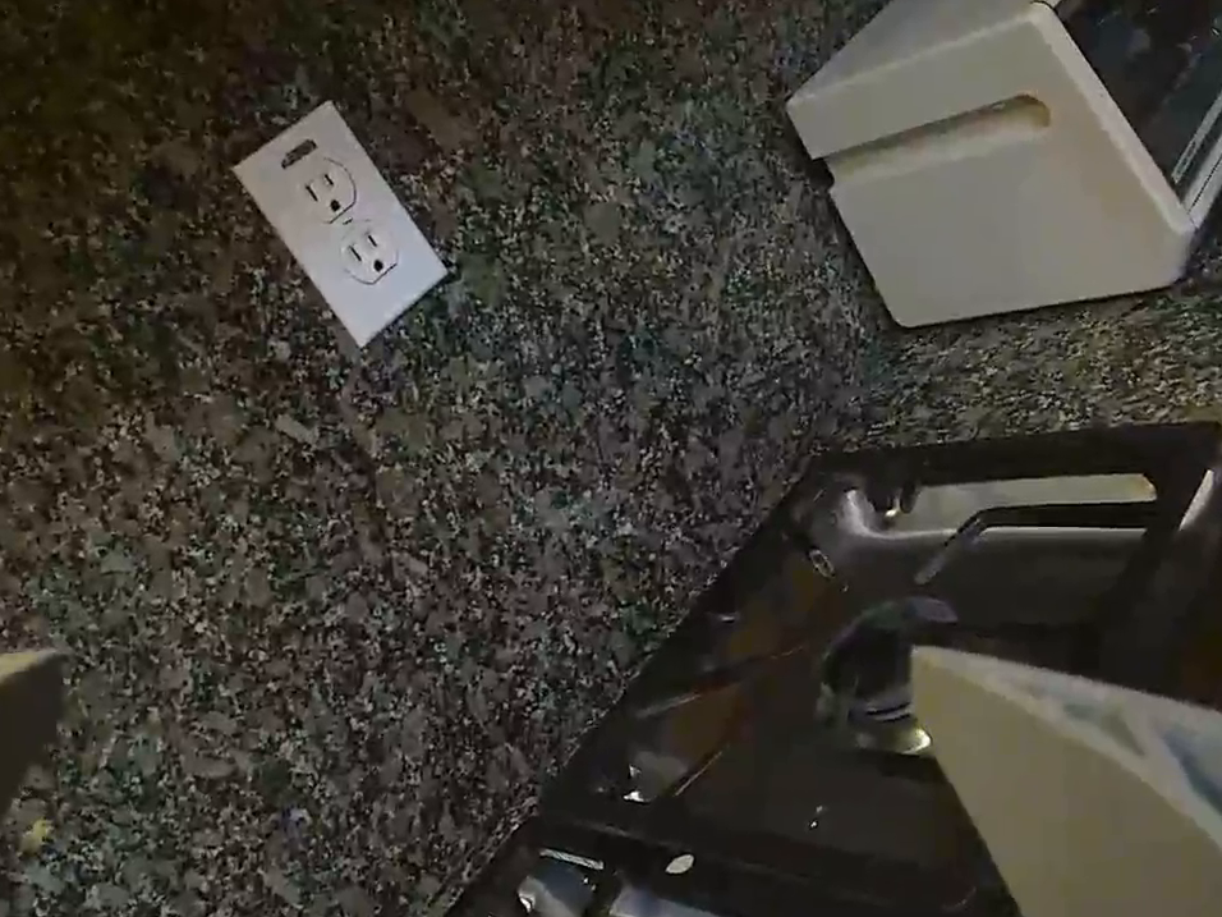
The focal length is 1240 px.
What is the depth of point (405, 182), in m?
0.669
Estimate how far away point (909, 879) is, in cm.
43.9
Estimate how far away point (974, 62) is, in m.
0.696
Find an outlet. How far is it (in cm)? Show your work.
Location: (318, 191)
Edges: (280, 134), (403, 309)
Span in the image = √((403 − 280)² + (309 − 134)²) = 214 px
Physical span ≈ 11.1 cm
Depth = focal length × physical span ÷ span in the image = 1240 × 11.1 ÷ 214 = 64.3 cm
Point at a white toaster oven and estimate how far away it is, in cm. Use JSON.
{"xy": [1034, 120], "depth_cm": 69.4}
